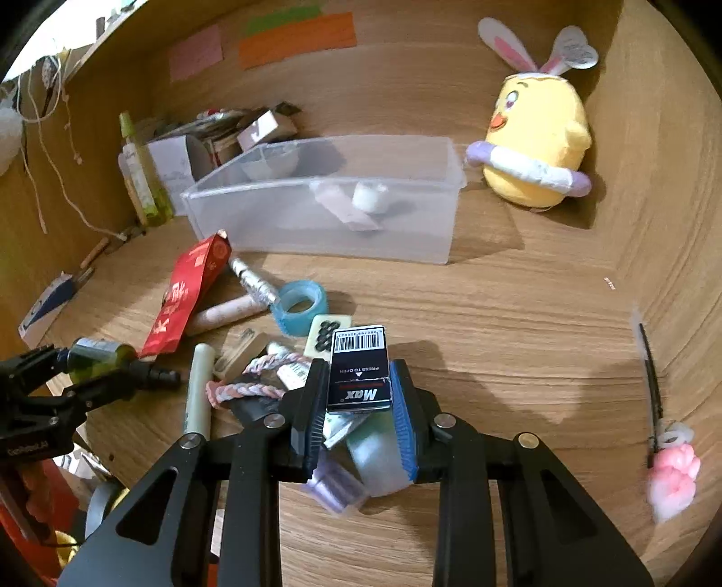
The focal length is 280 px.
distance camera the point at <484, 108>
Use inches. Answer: Somewhere near 12.2 in.
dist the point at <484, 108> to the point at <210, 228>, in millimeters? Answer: My estimate is 406 mm.
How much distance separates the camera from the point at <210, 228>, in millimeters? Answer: Depth: 252 mm.
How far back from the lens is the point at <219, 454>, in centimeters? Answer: Roughly 6.4 cm from the viewpoint.
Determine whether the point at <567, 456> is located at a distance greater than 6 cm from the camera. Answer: Yes
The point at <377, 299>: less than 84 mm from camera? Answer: No
